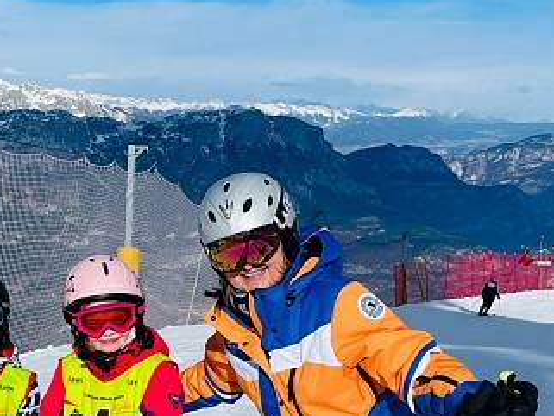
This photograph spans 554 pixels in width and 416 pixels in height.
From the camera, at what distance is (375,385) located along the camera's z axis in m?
2.94

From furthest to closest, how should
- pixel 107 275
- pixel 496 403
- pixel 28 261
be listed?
pixel 28 261, pixel 107 275, pixel 496 403

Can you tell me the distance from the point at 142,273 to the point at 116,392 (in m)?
11.7

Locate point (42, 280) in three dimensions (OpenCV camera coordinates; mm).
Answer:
(-3463, 1072, 13916)

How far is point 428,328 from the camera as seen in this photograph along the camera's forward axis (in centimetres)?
1767

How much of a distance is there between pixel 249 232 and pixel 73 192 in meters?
12.8

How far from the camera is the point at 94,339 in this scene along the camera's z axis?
11.1 feet

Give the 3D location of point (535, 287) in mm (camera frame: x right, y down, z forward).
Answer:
(9081, 2834, 33965)

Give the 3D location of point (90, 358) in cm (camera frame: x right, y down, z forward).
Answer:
(-68, 55, 342)

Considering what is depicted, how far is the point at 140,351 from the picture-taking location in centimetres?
346

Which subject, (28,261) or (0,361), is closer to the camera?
(0,361)

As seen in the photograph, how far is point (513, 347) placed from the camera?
42.2 feet

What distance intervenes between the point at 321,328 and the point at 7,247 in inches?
479

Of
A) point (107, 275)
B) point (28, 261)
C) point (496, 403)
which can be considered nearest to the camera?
point (496, 403)

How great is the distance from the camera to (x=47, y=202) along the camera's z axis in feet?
50.6

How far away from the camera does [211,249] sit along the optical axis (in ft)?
10.1

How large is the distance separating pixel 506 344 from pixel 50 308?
656cm

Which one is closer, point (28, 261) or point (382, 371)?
point (382, 371)

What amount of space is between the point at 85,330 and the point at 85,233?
470 inches

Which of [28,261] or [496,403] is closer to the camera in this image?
[496,403]

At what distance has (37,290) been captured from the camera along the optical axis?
13.6 metres

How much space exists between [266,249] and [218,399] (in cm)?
67

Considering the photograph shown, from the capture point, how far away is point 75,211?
607 inches
